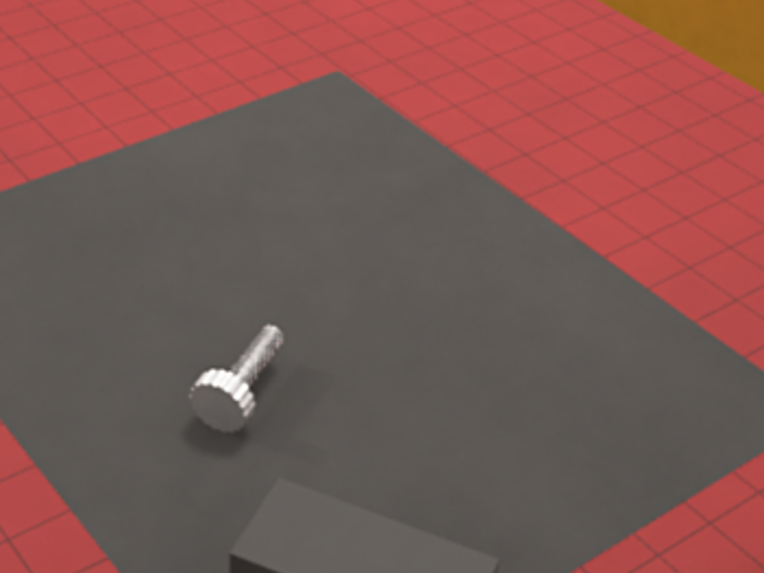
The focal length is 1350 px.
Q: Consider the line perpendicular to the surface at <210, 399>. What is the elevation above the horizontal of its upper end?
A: 0 degrees
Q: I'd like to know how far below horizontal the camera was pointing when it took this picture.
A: 39 degrees
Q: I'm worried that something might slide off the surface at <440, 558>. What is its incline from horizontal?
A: 0 degrees
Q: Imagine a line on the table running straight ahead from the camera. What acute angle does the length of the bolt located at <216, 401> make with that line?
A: 20 degrees
